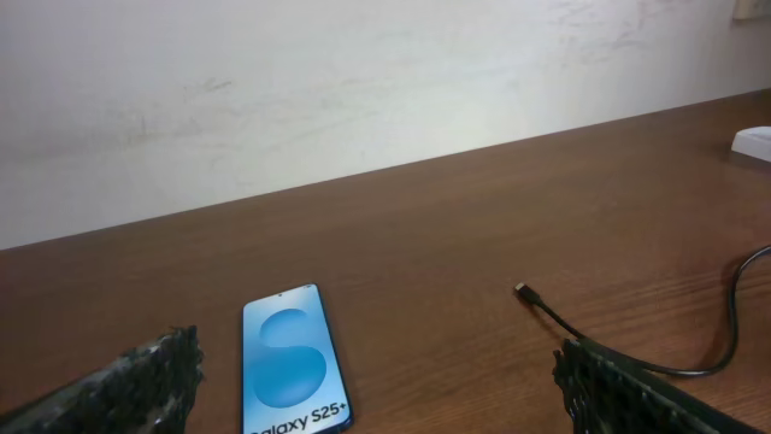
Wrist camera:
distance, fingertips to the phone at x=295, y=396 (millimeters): 221
